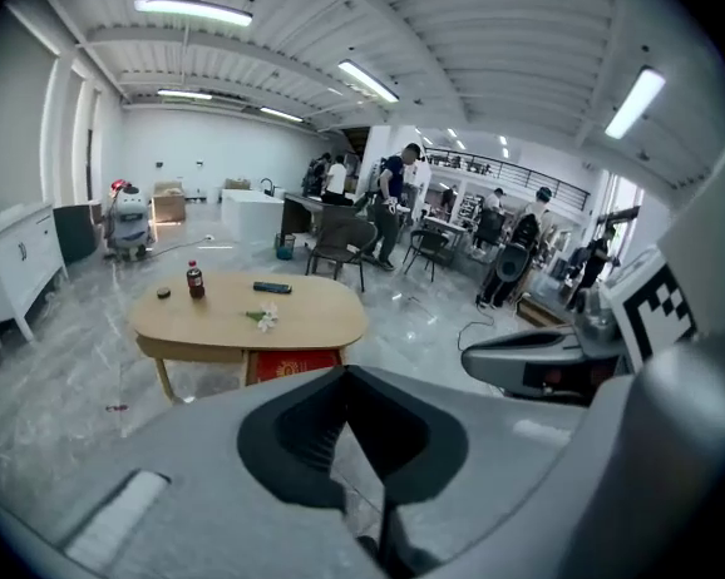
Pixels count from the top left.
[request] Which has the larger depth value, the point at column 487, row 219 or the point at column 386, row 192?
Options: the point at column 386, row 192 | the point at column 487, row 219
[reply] the point at column 487, row 219
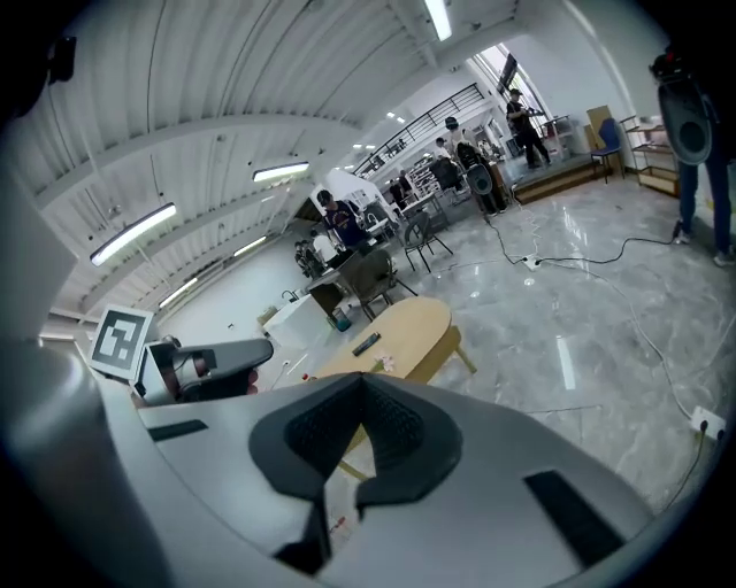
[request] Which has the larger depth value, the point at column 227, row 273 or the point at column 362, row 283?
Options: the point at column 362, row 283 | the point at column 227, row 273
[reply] the point at column 227, row 273
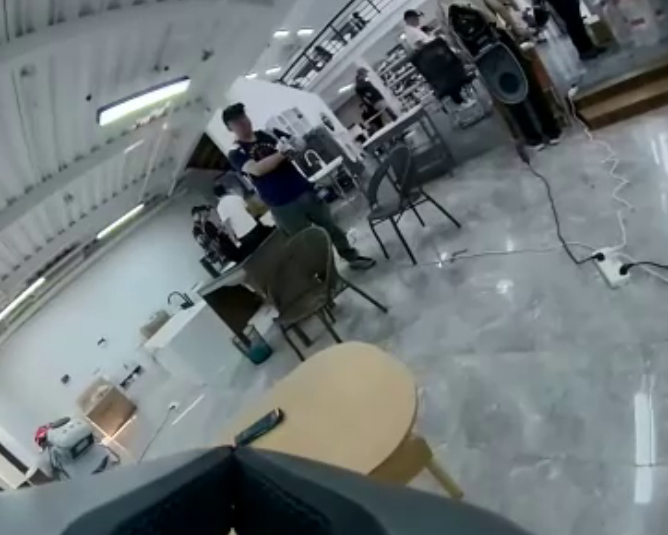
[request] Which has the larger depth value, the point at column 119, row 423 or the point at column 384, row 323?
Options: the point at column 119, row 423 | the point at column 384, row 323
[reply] the point at column 119, row 423
